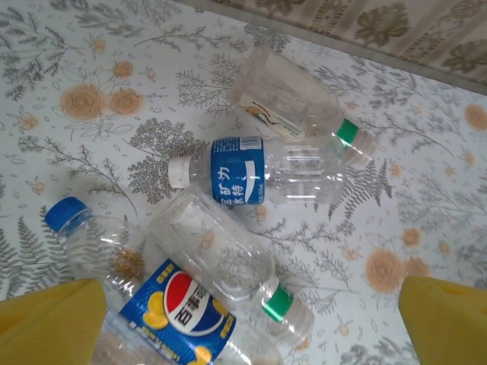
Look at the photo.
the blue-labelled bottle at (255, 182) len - 16.7 cm
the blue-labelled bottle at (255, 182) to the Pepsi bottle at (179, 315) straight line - 12.1 cm
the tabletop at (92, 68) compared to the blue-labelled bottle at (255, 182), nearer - The blue-labelled bottle
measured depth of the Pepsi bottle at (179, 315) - 21.9 cm
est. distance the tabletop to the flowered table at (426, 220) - 41.6 cm
